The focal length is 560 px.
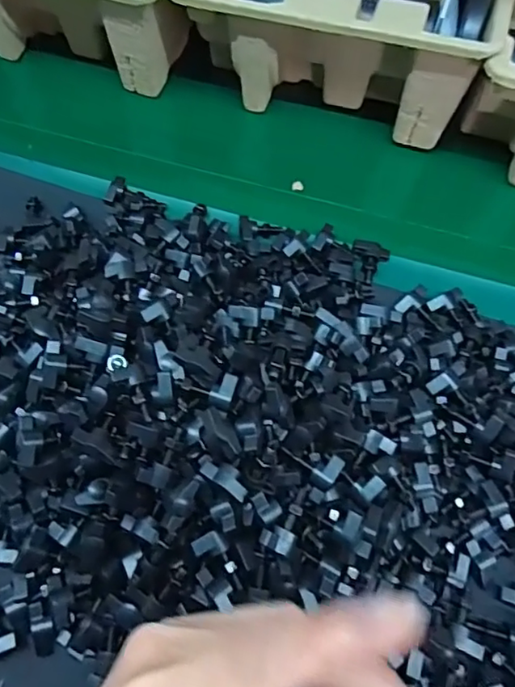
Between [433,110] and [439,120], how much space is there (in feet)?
0.038

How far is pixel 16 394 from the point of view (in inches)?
12.38

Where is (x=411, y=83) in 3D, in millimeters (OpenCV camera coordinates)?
(107, -183, 388)

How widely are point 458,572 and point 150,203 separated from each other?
30.0 centimetres

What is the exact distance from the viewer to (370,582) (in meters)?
0.304

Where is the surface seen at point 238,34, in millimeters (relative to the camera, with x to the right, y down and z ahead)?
(-13, -226, 389)

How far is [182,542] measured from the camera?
0.292 meters

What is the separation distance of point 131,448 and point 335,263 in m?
0.189

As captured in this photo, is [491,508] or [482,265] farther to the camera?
[482,265]

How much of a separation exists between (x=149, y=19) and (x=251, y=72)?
84 millimetres

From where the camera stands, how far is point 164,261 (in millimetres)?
376

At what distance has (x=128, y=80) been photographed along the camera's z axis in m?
0.444

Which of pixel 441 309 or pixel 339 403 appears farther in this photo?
pixel 441 309

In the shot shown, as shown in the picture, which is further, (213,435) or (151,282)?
(151,282)

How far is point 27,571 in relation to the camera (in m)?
0.304

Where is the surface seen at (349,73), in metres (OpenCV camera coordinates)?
(0.072, -0.213, 0.429)

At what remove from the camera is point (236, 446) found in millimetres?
284

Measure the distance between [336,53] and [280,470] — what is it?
0.313 metres

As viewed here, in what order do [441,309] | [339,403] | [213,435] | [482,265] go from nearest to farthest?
[213,435] < [339,403] < [441,309] < [482,265]

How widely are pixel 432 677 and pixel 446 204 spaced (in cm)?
35.4

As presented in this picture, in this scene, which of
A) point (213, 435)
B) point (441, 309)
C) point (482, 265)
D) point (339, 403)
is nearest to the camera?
point (213, 435)

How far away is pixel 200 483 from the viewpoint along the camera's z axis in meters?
0.290

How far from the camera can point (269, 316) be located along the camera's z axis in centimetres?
32.4
